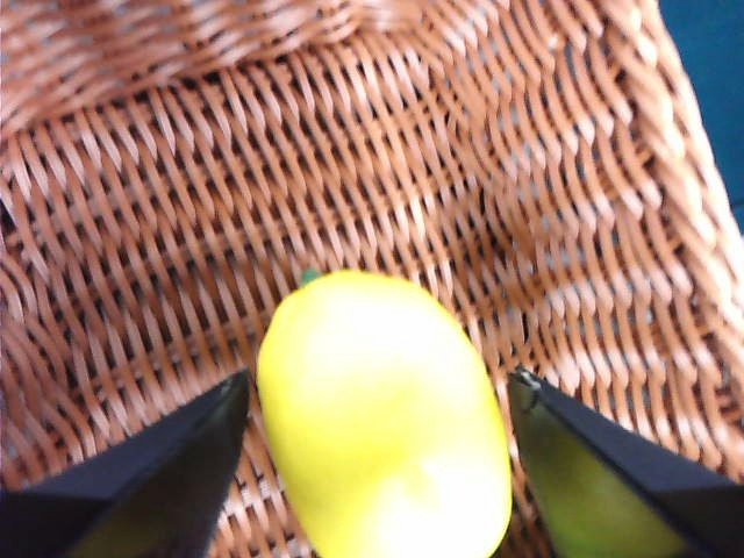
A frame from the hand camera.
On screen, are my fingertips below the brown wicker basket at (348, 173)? yes
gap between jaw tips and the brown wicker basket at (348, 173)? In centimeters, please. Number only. 8.0
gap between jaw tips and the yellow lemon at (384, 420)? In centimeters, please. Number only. 1.2
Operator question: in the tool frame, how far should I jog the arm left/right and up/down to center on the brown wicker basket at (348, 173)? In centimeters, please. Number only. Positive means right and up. [-1.1, 4.4]
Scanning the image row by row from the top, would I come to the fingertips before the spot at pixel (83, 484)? yes
